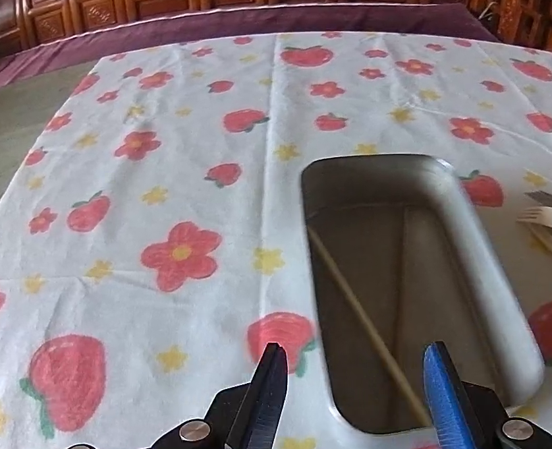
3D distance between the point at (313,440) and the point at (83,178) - 35.7cm
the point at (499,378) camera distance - 22.5cm
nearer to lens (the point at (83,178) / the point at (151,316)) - The point at (151,316)
